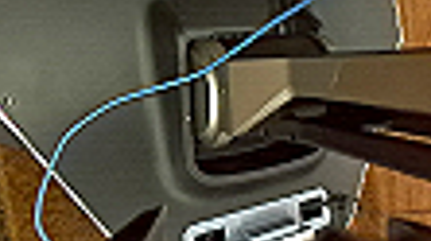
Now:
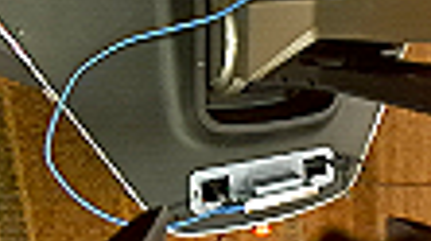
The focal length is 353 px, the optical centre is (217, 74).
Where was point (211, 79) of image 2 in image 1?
[198, 133]
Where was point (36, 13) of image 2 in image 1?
[23, 83]
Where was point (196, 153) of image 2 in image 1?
[188, 208]
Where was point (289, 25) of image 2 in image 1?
[266, 84]
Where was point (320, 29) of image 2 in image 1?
[294, 87]
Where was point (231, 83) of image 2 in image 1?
[217, 137]
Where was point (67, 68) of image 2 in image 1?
[55, 132]
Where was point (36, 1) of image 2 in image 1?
[23, 71]
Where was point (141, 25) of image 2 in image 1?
[126, 86]
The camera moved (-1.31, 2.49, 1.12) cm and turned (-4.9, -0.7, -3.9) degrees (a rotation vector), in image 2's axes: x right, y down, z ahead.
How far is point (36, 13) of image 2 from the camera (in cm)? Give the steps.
In image 1: (23, 83)
Lens distortion: small
Corrected for the turn = (23, 83) rotated by (4.9, 0.7, 3.9) degrees = (29, 40)
Disparity in y = 40 − 13 = 27 px
Pixels from centre = 40 − 74 = -34 px
Depth = (focal length × move down − pixels from centre × move ahead) ÷ disparity = (353 × 2.49 − (-34) × 1.12) ÷ 27 = (878.97 − (-38.08)) ÷ 27 = 917.05 ÷ 27 = 34.0 cm
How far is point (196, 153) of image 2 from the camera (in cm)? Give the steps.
In image 1: (188, 208)
Lens distortion: small
Corrected for the turn = (188, 208) rotated by (4.9, 0.7, 3.9) degrees = (185, 172)
Disparity in y = 172 − 153 = 19 px
Pixels from centre = 172 − 74 = 98 px
Depth = (focal length × move down − pixels from centre × move ahead) ÷ disparity = (353 × 2.49 − 98 × 1.12) ÷ 19 = (878.97 − 109.76) ÷ 19 = 769.21 ÷ 19 = 40.5 cm
